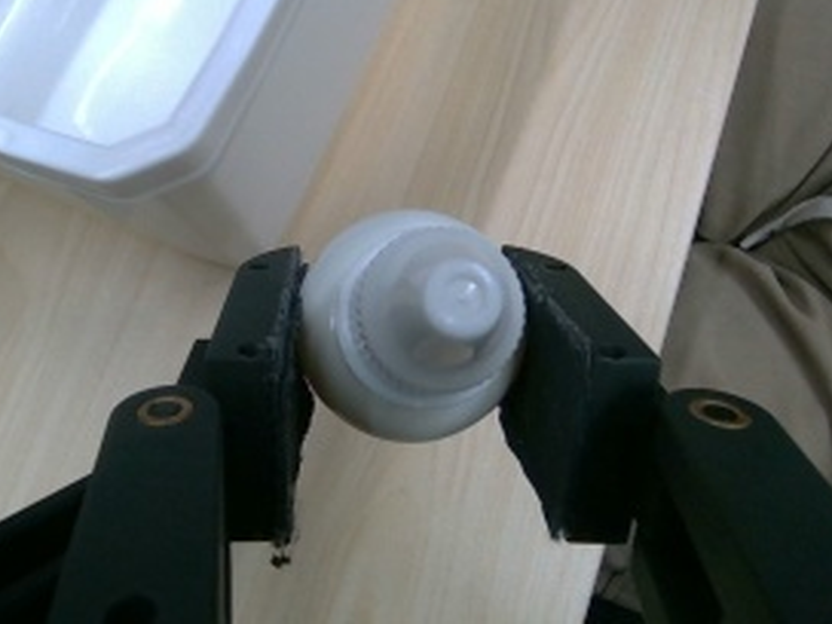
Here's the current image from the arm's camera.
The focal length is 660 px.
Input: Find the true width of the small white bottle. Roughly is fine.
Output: Approximately 3 centimetres.
